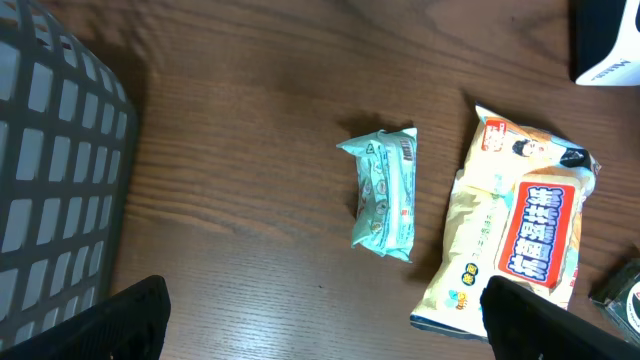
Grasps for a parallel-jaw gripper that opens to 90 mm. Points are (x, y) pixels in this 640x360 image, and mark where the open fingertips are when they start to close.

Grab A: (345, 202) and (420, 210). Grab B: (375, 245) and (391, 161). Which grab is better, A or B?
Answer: A

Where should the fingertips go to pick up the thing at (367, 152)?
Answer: [[346, 187], [420, 193]]

